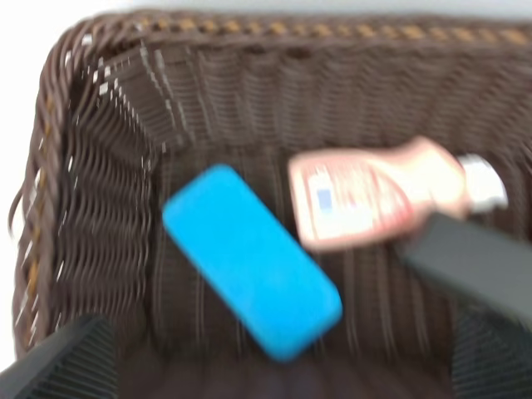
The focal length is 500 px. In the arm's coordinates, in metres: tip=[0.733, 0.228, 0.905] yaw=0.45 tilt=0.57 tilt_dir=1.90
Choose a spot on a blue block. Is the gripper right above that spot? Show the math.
Blue block: pixel (250, 262)
Spot straight below the gripper: (255, 305)
Gap right in the image ~ -0.003 m
Gap up in the image ~ 0.023 m
Image right, in the arm's axes = (cos(yaw), sin(yaw)) = (cos(0.45), sin(0.45)) = (0.900, 0.435)
Image up, in the arm's axes = (-sin(yaw), cos(yaw)) = (-0.435, 0.900)
Move = gap right * image right + gap up * image up = -0.003 * (0.900, 0.435) + 0.023 * (-0.435, 0.900) = (-0.013, 0.019) m
New position = tip + move = (0.733, 0.228) + (-0.013, 0.019) = (0.720, 0.247) m
Length of the move = sqrt((-0.013)**2 + 0.019**2) = 0.023 m
Lined up (within 0.02 m)? 0.023 >= 0.02, so no
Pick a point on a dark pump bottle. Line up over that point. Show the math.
Dark pump bottle: pixel (474, 258)
Spot straight below the gripper: (255, 305)
Gap right in the image ~ 0.096 m
Gap up in the image ~ 0.021 m
Image right, in the arm's axes = (cos(yaw), sin(yaw)) = (cos(0.45), sin(0.45)) = (0.900, 0.435)
Image up, in the arm's axes = (-sin(yaw), cos(yaw)) = (-0.435, 0.900)
Move = gap right * image right + gap up * image up = 0.096 * (0.900, 0.435) + 0.021 * (-0.435, 0.900) = (0.077, 0.061) m
New position = tip + move = (0.733, 0.228) + (0.077, 0.061) = (0.810, 0.289) m
Length of the move = sqrt(0.077**2 + 0.061**2) = 0.098 m
Lined up before the move (within 0.02 m)? 0.098 >= 0.02, so no
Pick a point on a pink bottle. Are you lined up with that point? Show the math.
Pink bottle: pixel (374, 195)
Spot straight below the gripper: (255, 305)
Gap right in the image ~ 0.063 m
Gap up in the image ~ 0.057 m
Image right, in the arm's axes = (cos(yaw), sin(yaw)) = (cos(0.45), sin(0.45)) = (0.900, 0.435)
Image up, in the arm's axes = (-sin(yaw), cos(yaw)) = (-0.435, 0.900)
Move = gap right * image right + gap up * image up = 0.063 * (0.900, 0.435) + 0.057 * (-0.435, 0.900) = (0.032, 0.079) m
New position = tip + move = (0.733, 0.228) + (0.032, 0.079) = (0.765, 0.307) m
Length of the move = sqrt(0.032**2 + 0.079**2) = 0.085 m
Lined up (within 0.02 m)? 0.085 >= 0.02, so no
